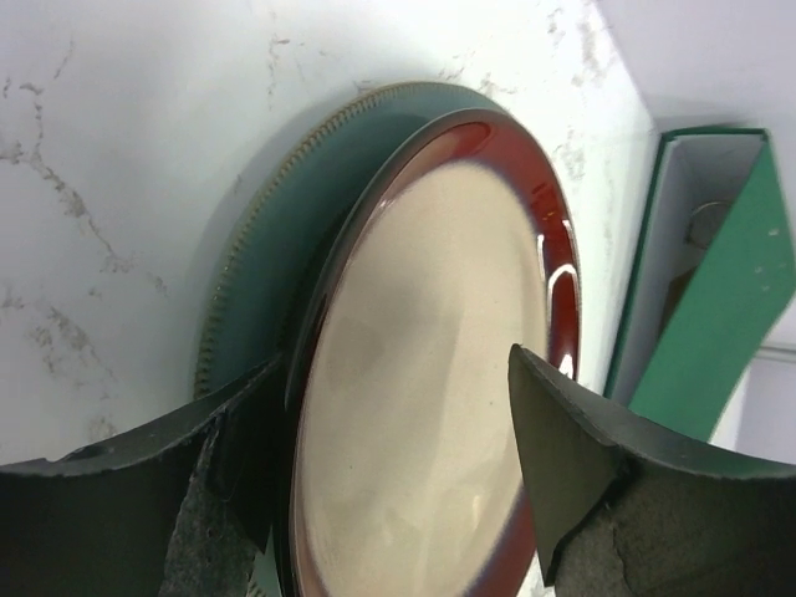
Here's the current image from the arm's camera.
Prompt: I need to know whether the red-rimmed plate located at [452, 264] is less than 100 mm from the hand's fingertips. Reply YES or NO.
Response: YES

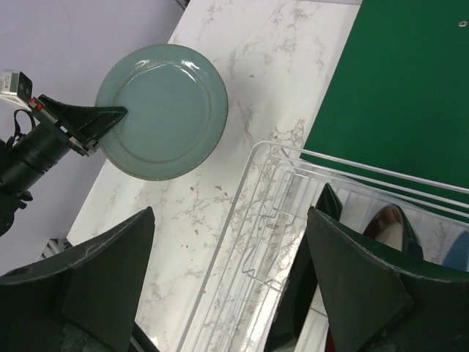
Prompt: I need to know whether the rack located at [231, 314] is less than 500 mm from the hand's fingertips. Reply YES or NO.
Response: YES

